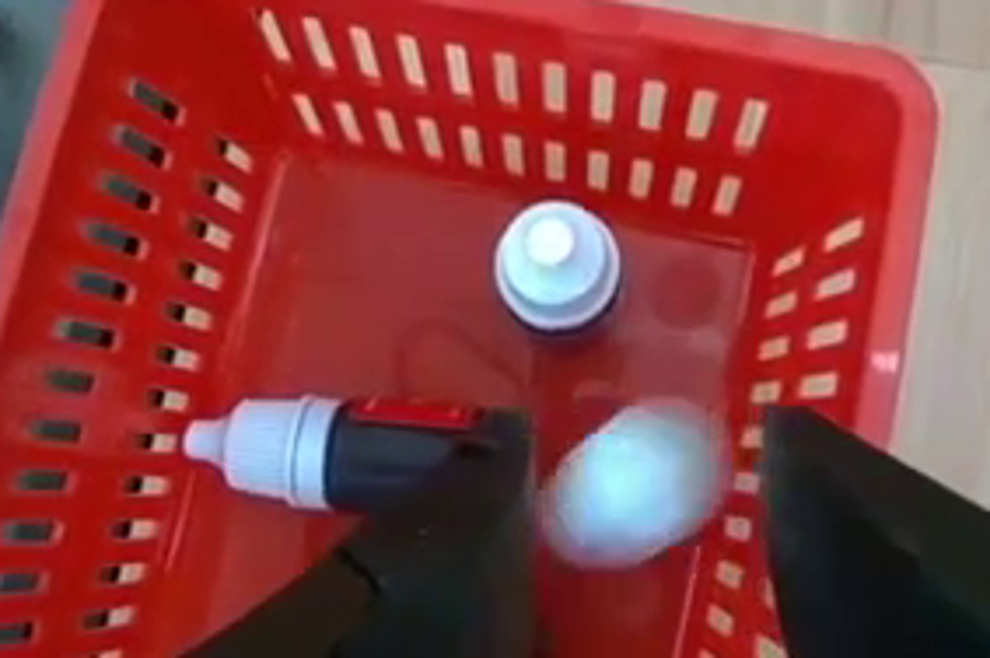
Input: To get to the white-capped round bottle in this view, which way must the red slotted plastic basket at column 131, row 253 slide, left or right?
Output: Right.
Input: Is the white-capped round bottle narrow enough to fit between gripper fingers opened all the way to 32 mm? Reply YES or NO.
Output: YES.
